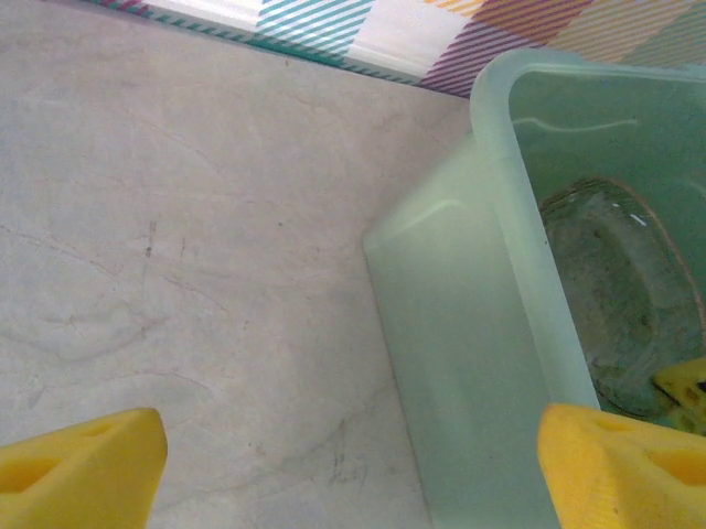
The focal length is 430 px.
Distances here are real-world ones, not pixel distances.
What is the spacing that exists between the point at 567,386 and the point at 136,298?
26.0 cm

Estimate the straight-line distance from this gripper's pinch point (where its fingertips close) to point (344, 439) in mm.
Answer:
246

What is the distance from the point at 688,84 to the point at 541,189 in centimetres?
13.6

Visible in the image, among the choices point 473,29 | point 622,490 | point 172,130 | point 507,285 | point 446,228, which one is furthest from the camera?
point 473,29

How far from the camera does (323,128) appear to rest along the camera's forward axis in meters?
0.384

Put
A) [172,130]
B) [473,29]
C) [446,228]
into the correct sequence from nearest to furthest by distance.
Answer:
[446,228], [172,130], [473,29]

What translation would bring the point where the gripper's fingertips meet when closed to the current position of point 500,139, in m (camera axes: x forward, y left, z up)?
(0.094, -0.066, 0.090)

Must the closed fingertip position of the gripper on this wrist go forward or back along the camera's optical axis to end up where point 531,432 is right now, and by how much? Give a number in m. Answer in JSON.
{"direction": "forward", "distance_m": 0.106}

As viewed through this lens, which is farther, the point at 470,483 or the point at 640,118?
the point at 640,118

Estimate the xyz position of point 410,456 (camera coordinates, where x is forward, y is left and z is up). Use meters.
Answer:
(0.336, -0.050, -0.149)

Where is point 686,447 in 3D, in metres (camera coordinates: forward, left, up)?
(0.070, -0.056, -0.030)

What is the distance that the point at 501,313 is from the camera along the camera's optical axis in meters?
0.209

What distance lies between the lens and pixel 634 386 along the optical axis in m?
0.361

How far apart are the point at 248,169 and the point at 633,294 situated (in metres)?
0.339

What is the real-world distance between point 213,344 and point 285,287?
2.65 inches

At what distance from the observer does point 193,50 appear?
0.354 meters

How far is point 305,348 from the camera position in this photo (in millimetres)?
326

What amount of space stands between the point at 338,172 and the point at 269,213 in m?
0.075

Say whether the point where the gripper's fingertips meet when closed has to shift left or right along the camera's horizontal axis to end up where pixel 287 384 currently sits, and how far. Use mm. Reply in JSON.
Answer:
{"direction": "left", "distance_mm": 44}

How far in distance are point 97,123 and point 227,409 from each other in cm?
22.4

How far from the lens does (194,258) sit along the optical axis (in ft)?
1.023

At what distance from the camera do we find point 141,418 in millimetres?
85

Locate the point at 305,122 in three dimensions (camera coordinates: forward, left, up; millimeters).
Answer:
(377, 36, 125)

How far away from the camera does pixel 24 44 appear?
0.304 m

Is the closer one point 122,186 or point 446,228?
point 446,228

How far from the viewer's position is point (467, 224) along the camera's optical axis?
227mm

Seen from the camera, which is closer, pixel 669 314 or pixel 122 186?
pixel 122 186
